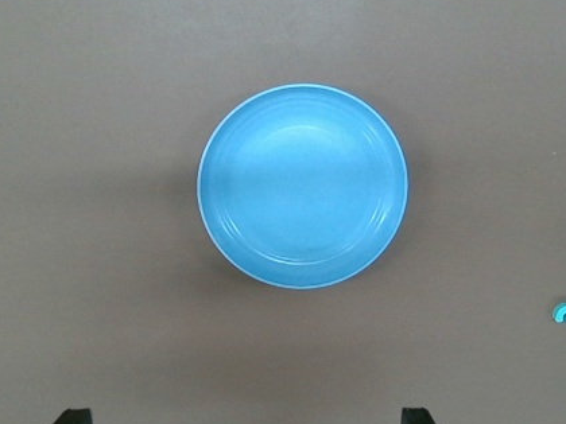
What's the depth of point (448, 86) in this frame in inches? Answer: Close to 19.6 inches.
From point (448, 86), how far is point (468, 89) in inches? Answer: Estimated: 0.8 inches.
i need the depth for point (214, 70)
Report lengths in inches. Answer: Depth: 19.2 inches.
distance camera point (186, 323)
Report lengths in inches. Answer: Looks like 21.7 inches.
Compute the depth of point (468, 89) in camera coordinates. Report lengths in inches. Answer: Around 19.6 inches.
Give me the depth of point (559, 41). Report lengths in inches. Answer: That's 19.2 inches.
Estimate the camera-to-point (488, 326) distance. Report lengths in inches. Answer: The camera is 22.2 inches from point (488, 326).
